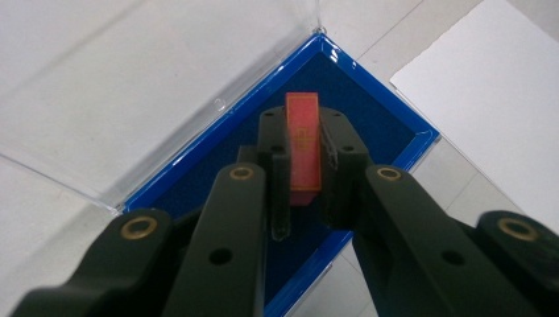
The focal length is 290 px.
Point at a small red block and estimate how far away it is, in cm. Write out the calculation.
Location: (301, 102)
Opposite edges: (302, 92), (305, 204)
Size in the image = √((305 - 302)² + (204 - 92)²) = 112 px
Actual size ≈ 4.3 cm
Depth = focal length × actual size / size in the image = 290 × 4.3 / 112 = 11.1 cm
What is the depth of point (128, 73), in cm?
15.7
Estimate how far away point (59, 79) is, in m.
0.154
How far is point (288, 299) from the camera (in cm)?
12.0
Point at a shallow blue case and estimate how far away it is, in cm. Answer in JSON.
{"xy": [319, 69], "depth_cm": 14.8}
